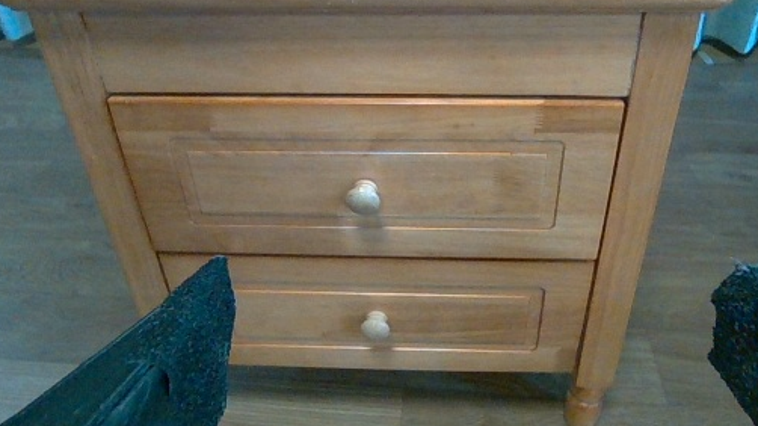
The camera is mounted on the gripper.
the dresser @ (319,86) side-to-side offset from the gripper axis - Left 0.079 meters.
fingers to the dresser @ (319,86) forward along the approach axis - 0.310 meters.
tool tip to the drawer @ (459,177) - 0.352 meters.
